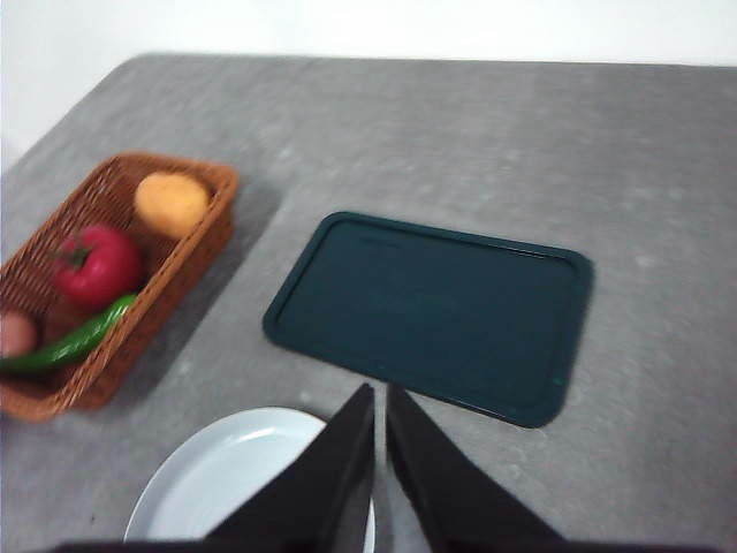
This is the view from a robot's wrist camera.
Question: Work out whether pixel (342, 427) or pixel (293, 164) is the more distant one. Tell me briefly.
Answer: Looking at pixel (342, 427) and pixel (293, 164), the one further back is pixel (293, 164).

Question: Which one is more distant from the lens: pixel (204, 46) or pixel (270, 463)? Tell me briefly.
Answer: Between pixel (204, 46) and pixel (270, 463), the more distant from the lens is pixel (204, 46).

